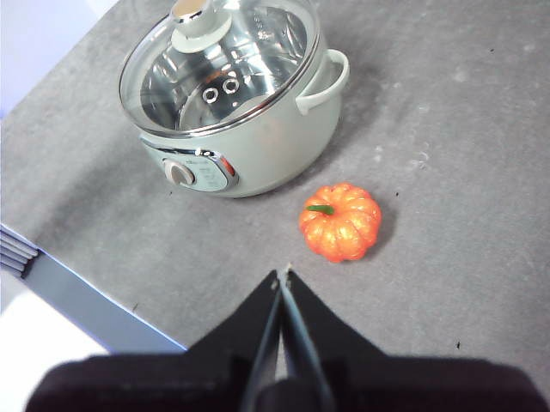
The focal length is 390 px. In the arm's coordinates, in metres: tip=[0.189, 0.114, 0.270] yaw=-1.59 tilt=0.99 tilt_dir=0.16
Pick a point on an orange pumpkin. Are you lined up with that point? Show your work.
Orange pumpkin: pixel (340, 218)
Spot straight below the gripper: (354, 396)
Offset right in the picture ≈ 0.007 m (measured parallel to the ground, though from here the point appears left of the landing spot)
Offset up in the picture ≈ 0.150 m
Picture right, in the arm's axes = (cos(yaw), sin(yaw)) = (cos(-1.59), sin(-1.59)) = (-0.019, -1.000)
Picture up, in the arm's axes = (-sin(yaw), cos(yaw)) = (1.000, -0.019)
Move = offset right × picture right + offset up × picture up = 0.007 × (-0.019, -1.000) + 0.150 × (1.000, -0.019) = (0.150, -0.010) m
New position = tip + move = (0.189, 0.114) + (0.150, -0.010) = (0.339, 0.104) m
Distance to move = √(0.150² + (-0.010)²) = 0.150 m
Lined up (within 0.02 m)? 0.150 ≥ 0.02, so no
